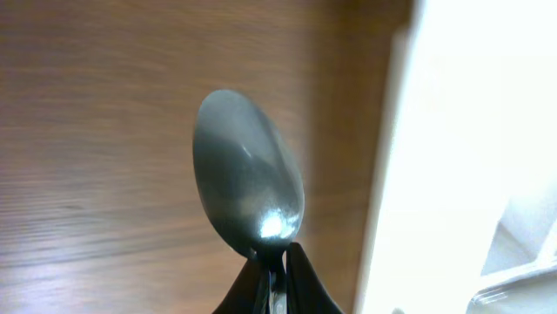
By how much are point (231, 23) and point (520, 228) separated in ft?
0.96

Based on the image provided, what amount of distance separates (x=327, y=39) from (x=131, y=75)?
11.1cm

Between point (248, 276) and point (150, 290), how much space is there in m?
0.17

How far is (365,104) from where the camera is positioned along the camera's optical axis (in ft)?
0.63

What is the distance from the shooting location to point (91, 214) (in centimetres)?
17.0

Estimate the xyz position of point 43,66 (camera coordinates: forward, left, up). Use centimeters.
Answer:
(13.5, 11.4, 4.4)

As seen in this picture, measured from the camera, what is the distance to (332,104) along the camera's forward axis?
185 millimetres

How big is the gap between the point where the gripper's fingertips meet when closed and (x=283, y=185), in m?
0.03

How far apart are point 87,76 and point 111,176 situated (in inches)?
2.24

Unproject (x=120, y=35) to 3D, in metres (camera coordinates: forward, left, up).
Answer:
(0.139, 0.079, 0.060)

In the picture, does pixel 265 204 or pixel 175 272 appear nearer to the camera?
pixel 265 204

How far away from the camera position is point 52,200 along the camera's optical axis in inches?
6.30

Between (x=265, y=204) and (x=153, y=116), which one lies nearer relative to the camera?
(x=265, y=204)

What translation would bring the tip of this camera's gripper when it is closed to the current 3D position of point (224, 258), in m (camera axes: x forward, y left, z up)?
(0.115, 0.040, -0.041)

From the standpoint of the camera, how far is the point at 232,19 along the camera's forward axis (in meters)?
0.15

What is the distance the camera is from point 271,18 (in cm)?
15.5

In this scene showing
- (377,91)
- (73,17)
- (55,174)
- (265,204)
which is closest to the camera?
(265,204)

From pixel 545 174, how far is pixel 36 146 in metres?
0.35

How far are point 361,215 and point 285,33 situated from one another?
0.15 metres

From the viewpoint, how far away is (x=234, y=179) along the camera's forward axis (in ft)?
0.26

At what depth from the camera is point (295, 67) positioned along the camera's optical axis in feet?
0.56

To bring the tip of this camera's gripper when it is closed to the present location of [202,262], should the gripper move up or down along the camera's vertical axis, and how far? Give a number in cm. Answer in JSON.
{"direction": "down", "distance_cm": 4.3}

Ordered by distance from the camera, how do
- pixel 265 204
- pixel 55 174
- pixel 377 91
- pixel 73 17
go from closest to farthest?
pixel 265 204
pixel 73 17
pixel 55 174
pixel 377 91

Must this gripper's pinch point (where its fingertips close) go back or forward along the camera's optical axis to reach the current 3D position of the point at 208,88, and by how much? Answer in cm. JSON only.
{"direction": "forward", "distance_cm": 6.5}

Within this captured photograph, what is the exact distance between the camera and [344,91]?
0.18m

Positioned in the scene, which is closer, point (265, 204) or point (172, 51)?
point (265, 204)

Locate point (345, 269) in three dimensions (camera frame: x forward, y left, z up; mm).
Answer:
(251, -59, -100)
